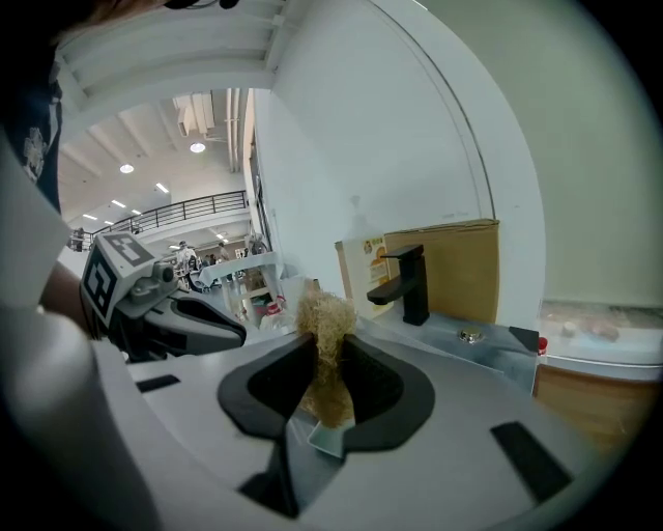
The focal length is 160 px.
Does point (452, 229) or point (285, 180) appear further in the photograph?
point (285, 180)

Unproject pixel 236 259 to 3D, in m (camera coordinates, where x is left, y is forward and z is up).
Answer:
(0.732, 1.100, 0.008)

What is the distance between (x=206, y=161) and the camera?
13.127 ft

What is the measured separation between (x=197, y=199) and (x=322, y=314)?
6.50m

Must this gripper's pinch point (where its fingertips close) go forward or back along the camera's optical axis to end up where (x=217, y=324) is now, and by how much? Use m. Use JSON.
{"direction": "forward", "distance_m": 0.032}

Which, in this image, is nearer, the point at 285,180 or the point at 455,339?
the point at 455,339

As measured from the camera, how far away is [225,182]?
4653mm

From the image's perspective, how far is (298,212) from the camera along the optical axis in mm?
1110

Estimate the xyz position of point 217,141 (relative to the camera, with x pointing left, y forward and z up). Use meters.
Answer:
(3.580, 3.523, 3.719)

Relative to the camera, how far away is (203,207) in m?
4.39

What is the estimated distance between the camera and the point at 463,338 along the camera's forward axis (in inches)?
8.69

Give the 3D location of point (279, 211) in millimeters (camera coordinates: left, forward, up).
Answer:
(566, 1598, 535)

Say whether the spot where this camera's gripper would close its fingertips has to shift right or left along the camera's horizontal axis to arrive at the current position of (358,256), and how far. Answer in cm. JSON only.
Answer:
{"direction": "right", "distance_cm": 7.1}

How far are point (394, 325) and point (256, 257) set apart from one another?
1.14m

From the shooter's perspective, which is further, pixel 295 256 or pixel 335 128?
pixel 295 256

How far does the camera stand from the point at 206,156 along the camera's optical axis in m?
3.92

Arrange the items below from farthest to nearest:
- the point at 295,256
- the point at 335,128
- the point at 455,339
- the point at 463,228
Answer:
1. the point at 295,256
2. the point at 335,128
3. the point at 463,228
4. the point at 455,339

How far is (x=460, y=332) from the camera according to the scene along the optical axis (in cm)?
23.9

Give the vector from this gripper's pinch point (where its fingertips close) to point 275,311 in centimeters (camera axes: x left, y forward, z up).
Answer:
(33.6, 78.5, -25.3)

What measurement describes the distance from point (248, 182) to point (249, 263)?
4.90 metres

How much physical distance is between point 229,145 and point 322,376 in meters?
6.08

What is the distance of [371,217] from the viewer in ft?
1.72

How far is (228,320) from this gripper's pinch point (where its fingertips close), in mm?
130

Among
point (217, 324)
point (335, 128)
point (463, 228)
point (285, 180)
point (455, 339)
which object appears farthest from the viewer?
point (285, 180)

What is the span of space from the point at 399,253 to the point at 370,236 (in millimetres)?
100

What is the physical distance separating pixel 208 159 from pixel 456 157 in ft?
22.14

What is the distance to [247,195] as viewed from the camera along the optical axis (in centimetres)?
480.2
